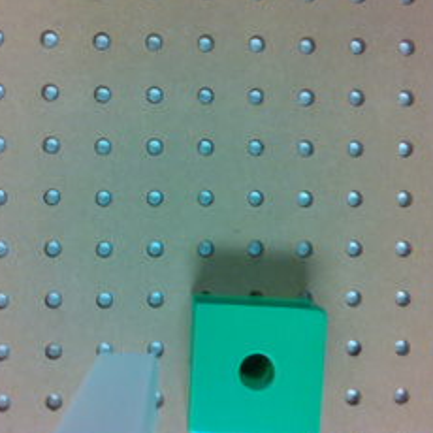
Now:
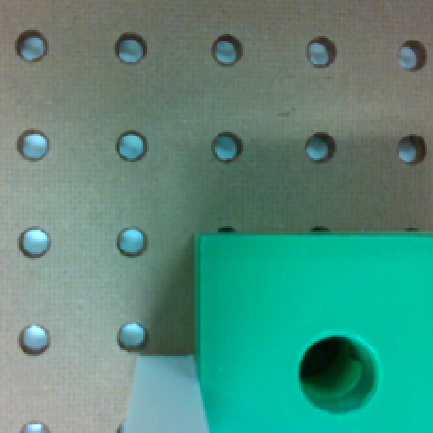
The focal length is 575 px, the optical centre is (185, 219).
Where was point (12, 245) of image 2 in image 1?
[93, 302]
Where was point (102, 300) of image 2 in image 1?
[140, 330]
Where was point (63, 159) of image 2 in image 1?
[119, 256]
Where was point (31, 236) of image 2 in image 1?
[102, 295]
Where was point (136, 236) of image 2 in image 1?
[157, 295]
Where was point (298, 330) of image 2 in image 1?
[236, 349]
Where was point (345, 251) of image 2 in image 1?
[259, 312]
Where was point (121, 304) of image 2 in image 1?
[149, 332]
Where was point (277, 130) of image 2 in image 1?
[232, 240]
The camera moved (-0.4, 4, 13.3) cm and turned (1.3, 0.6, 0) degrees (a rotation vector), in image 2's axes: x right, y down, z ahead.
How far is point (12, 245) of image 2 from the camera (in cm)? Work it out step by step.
In image 1: (93, 302)
Lens distortion: small
With the camera's turn undone = (93, 302) rotated by (-1.3, -0.6, 0) degrees = (86, 316)
Disparity in x = 86 − 12 = 74 px
Pixels from centre = 86 − 185 = -99 px
Depth = (focal length × move right − pixels from centre × move ahead) / disparity = (575 × (-0.4) − (-99) × 13.3) / 74 = (-230 − (-1316.7)) / 74 = 1086.7 / 74 = 14.7 cm
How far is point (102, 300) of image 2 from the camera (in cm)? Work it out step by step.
In image 1: (140, 330)
Lens distortion: small
With the camera's turn undone = (140, 330) rotated by (-1.3, -0.6, 0) degrees = (134, 344)
Disparity in y = 344 − 300 = 44 px
Pixels from centre = 344 − 219 = 125 px
Depth = (focal length × move down − pixels from centre × move ahead) / disparity = (575 × 4 − 125 × 13.3) / 44 = (2300 − 1662.5) / 44 = 637.5 / 44 = 14.5 cm
